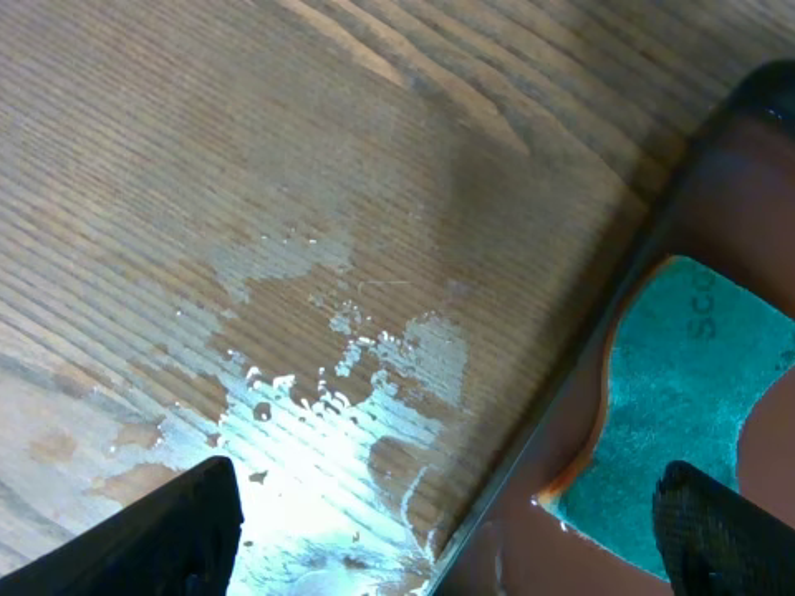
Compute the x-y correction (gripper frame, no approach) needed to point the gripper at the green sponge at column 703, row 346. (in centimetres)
Aligning the claw with the green sponge at column 703, row 346 in the tool frame takes 9.8 cm right and 3.5 cm down.
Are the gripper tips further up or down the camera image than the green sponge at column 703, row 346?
The gripper tips are further down in the camera image.
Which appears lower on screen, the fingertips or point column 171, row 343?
In the shot, the fingertips appear lower than point column 171, row 343.
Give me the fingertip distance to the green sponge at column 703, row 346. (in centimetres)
The green sponge sits 14.9 cm from the gripper's fingertips.
